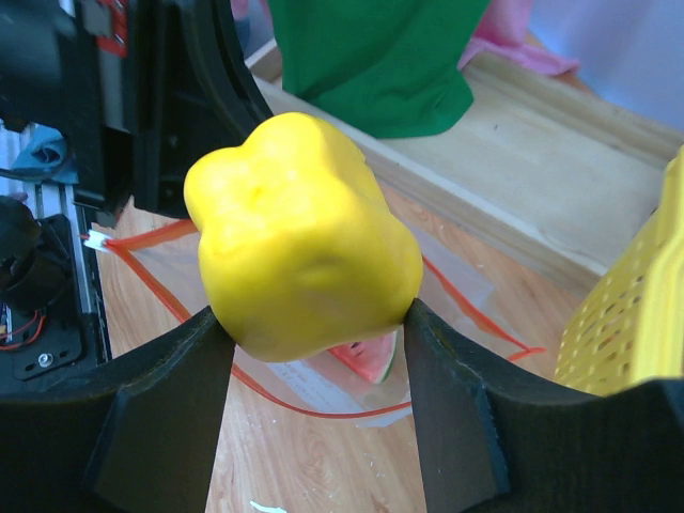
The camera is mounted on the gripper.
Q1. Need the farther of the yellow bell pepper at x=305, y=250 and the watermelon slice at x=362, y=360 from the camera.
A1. the watermelon slice

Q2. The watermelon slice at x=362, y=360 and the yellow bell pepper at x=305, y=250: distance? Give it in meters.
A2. 0.331 meters

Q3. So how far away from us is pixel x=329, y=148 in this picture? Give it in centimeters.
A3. 11.5 centimeters

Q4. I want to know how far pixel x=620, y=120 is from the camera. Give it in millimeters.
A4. 508 millimeters

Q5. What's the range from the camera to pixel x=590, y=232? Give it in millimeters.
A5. 479 millimeters

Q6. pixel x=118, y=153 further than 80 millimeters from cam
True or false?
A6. true

